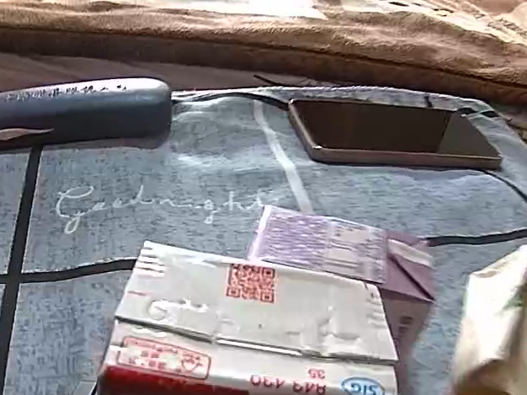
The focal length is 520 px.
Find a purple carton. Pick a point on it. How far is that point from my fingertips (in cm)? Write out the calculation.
Where the fingertips would meet: pixel (222, 394), depth ≈ 13.1 cm
Purple carton: pixel (392, 260), depth ≈ 18.3 cm
Forward = object depth - fingertip depth = 18.3 - 13.1 = 5.2 cm
Right of the fingertips ≈ 6.2 cm
Down from the fingertips ≈ -3.4 cm
Straight-line distance = sqrt(forward^2 + right^2 + down^2) = sqrt(5.2^2 + 6.2^2 + (-3.4)^2) = 8.8 cm
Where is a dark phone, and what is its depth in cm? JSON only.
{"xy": [341, 131], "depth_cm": 34.7}
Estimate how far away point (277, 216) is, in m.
0.20
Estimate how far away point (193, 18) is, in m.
0.72
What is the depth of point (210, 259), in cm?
10.4
